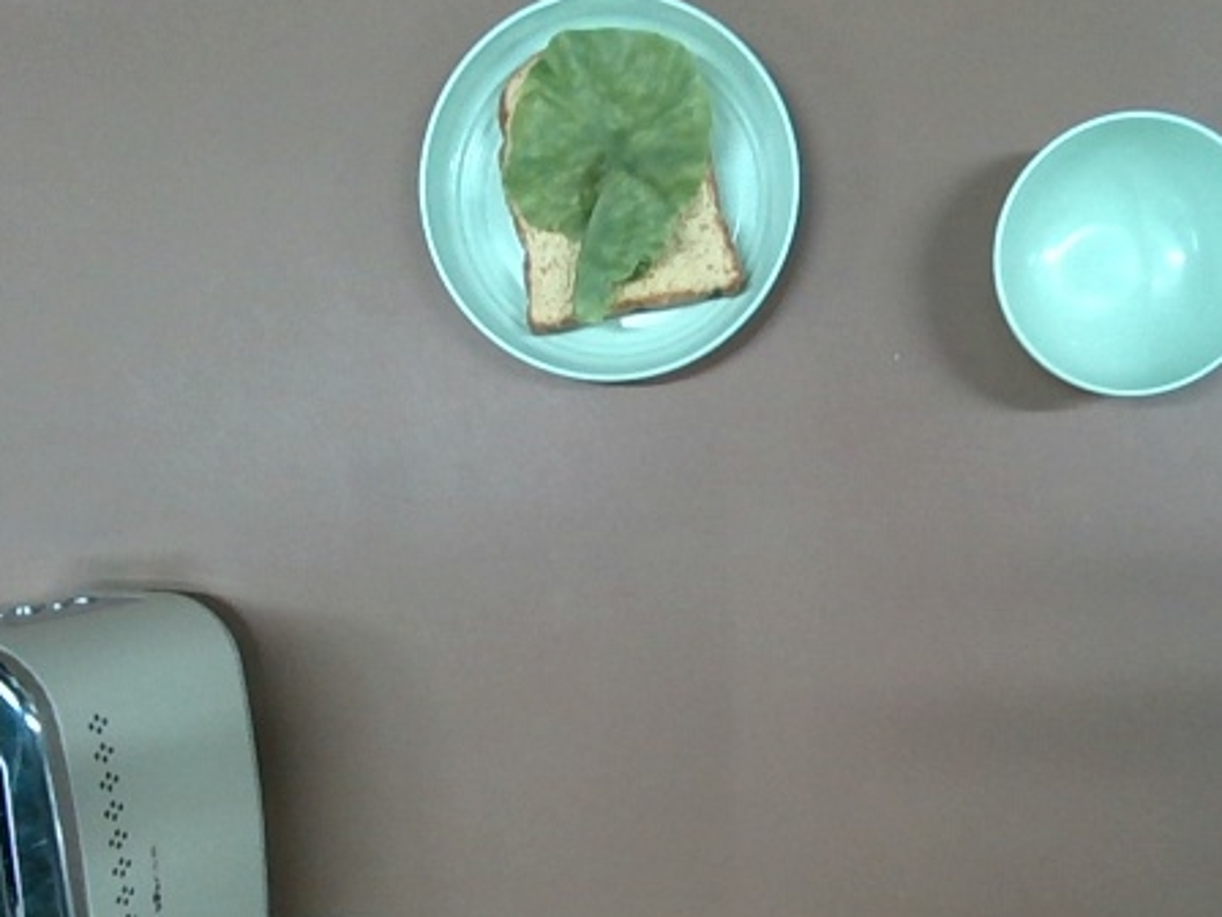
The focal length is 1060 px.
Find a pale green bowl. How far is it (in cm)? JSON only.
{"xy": [1138, 227], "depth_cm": 54.6}
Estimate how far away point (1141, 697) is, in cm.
58.5
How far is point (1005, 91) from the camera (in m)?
0.55
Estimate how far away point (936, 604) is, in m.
0.58
